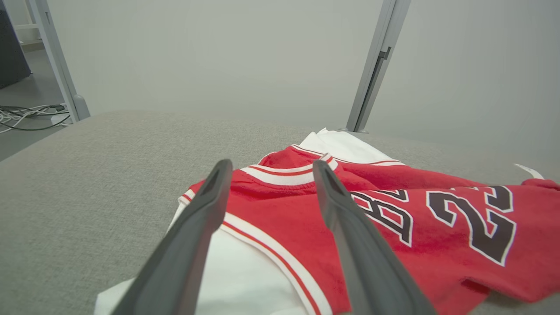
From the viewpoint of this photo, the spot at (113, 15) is 61.1 cm away.
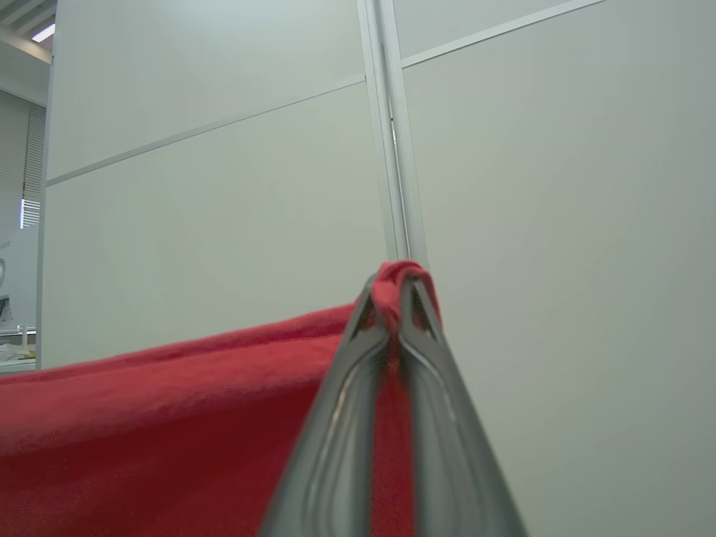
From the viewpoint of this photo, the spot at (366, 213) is 69.6 cm away.
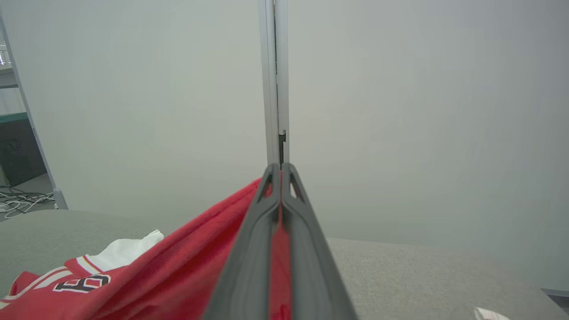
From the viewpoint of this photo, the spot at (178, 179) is 76.9 cm away.
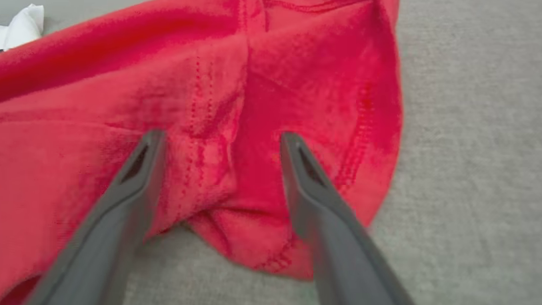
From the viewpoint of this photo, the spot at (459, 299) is 10.0 cm away.
